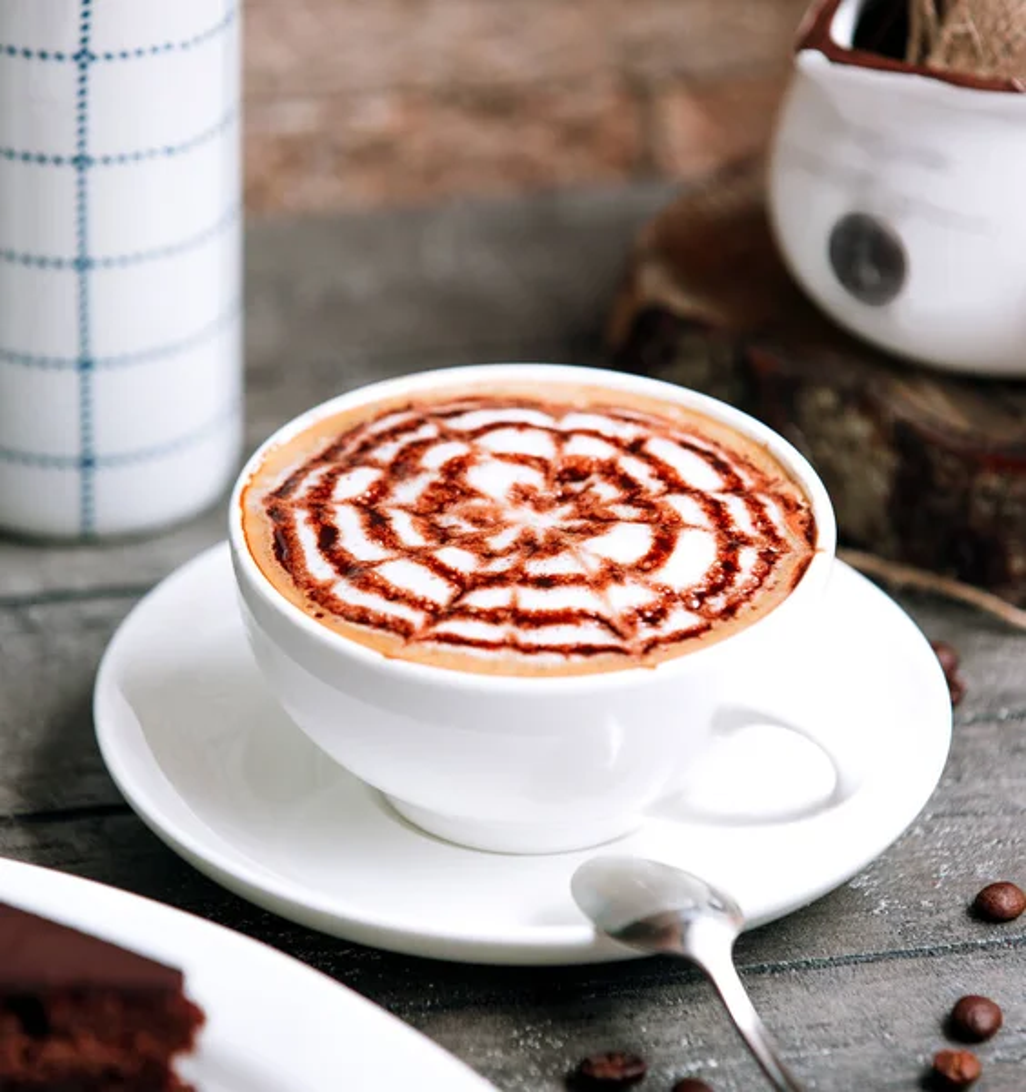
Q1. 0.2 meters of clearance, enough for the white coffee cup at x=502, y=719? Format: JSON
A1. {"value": true}

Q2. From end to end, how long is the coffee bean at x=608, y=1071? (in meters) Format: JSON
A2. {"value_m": 0.013}

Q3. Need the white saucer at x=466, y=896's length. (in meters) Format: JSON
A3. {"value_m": 0.145}

